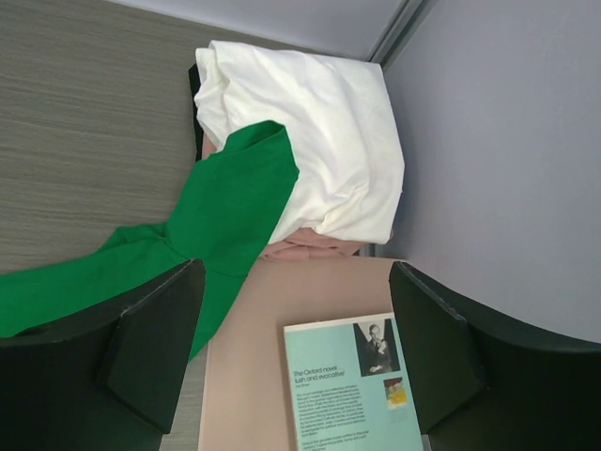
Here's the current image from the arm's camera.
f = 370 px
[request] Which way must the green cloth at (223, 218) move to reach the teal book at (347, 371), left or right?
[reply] Right
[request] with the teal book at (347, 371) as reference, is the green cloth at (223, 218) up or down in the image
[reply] Up
